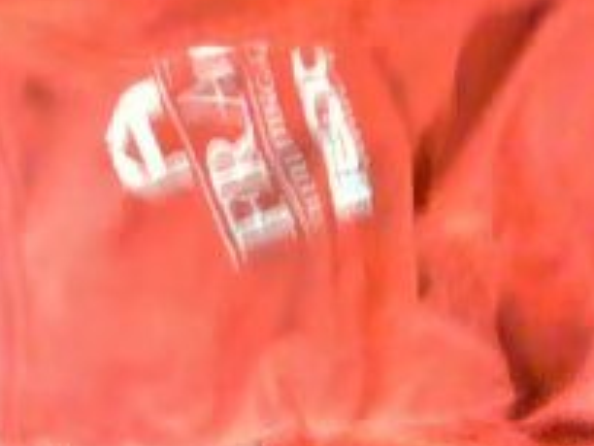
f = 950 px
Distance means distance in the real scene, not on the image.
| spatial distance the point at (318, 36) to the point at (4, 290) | 14.7 centimeters. |
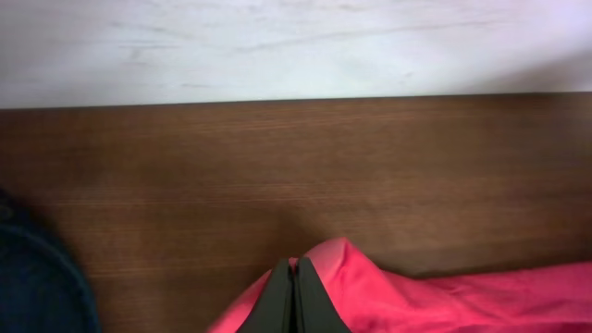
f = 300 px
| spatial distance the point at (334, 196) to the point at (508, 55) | 20.1 centimeters. |
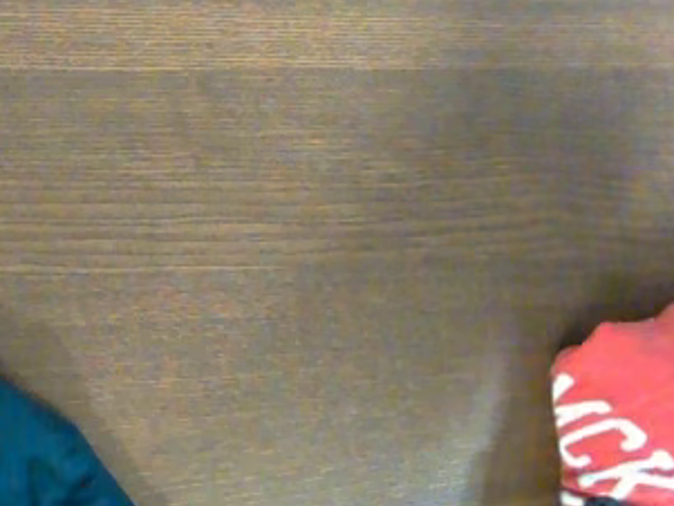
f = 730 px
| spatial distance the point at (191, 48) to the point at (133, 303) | 13.8 centimeters. |
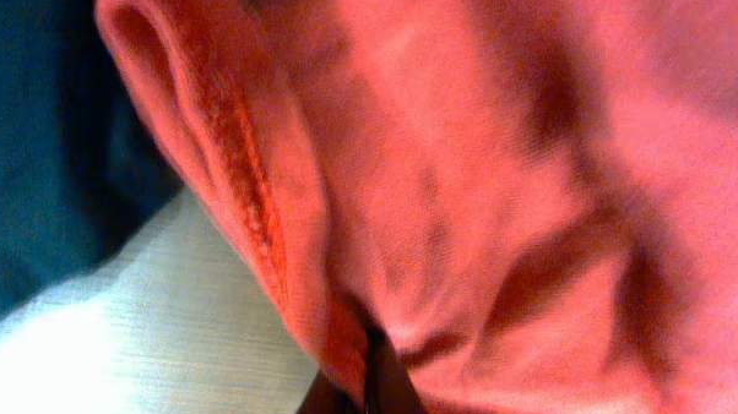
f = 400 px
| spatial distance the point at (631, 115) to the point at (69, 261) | 12.9 centimeters. |
